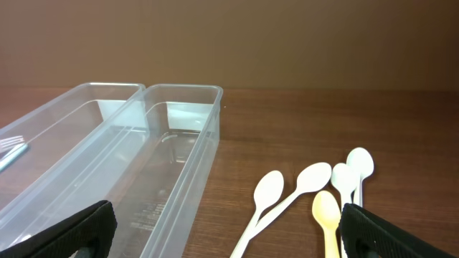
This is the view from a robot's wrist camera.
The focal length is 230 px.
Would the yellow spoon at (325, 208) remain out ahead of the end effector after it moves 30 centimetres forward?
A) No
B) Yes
A)
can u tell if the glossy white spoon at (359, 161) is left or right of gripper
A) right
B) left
A)
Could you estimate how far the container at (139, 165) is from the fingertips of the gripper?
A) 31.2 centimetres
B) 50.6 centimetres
A)
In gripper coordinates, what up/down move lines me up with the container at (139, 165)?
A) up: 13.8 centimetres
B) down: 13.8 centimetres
B)
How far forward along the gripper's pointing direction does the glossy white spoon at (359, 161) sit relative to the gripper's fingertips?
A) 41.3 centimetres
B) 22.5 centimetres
B)
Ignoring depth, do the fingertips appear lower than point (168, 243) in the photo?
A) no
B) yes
A)
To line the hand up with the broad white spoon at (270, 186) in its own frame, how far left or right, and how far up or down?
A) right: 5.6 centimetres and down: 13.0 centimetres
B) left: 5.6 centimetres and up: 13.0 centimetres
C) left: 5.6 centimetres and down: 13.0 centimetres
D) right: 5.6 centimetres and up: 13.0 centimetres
A)
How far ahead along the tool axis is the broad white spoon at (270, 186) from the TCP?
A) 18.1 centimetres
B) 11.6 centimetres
A)
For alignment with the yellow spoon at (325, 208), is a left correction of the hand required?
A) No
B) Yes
A)
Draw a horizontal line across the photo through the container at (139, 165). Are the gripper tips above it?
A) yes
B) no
B)
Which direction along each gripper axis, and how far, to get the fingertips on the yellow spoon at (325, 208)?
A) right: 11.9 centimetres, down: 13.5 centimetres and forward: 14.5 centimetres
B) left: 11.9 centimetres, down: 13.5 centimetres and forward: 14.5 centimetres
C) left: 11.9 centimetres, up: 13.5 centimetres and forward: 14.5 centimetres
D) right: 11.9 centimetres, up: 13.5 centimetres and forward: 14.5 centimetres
A)
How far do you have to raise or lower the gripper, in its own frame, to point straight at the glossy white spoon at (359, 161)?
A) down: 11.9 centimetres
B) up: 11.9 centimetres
A)
